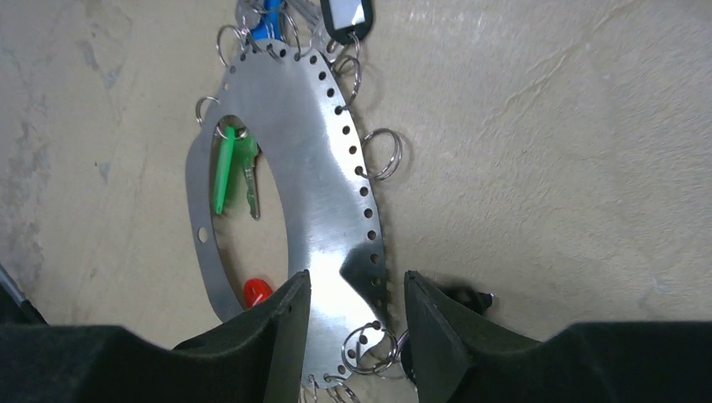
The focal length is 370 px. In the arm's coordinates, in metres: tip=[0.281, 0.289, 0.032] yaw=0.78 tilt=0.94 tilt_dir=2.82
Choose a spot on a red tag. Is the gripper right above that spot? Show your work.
Red tag: pixel (257, 290)
Going straight down, the gripper lands at: (372, 266)
Error right in the picture: about -0.071 m
Error up in the picture: about -0.020 m
Picture right, in the arm's axes = (cos(yaw), sin(yaw)) = (cos(0.78), sin(0.78)) = (0.711, 0.703)
Picture up, in the arm's axes = (-sin(yaw), cos(yaw)) = (-0.703, 0.711)
Move = error right * picture right + error up * picture up = -0.071 * (0.711, 0.703) + (-0.020) * (-0.703, 0.711) = (-0.036, -0.064) m
Target = tip + move = (0.281, 0.289) + (-0.036, -0.064) = (0.245, 0.225) m
Distance to move = sqrt((-0.036)^2 + (-0.064)^2) = 0.073 m
Lined up (within 0.02 m)? 0.073 >= 0.02, so no
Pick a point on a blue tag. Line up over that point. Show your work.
Blue tag: pixel (267, 21)
Going straight down, the gripper lands at: (372, 266)
Error right in the picture: about -0.059 m
Error up in the picture: about 0.118 m
Picture right, in the arm's axes = (cos(yaw), sin(yaw)) = (cos(0.78), sin(0.78)) = (0.711, 0.703)
Picture up, in the arm's axes = (-sin(yaw), cos(yaw)) = (-0.703, 0.711)
Move = error right * picture right + error up * picture up = -0.059 * (0.711, 0.703) + 0.118 * (-0.703, 0.711) = (-0.125, 0.042) m
Target = tip + move = (0.281, 0.289) + (-0.125, 0.042) = (0.156, 0.331) m
Distance to move = sqrt((-0.125)^2 + 0.042^2) = 0.132 m
Lined up before moving (within 0.02 m)? 0.132 >= 0.02, so no
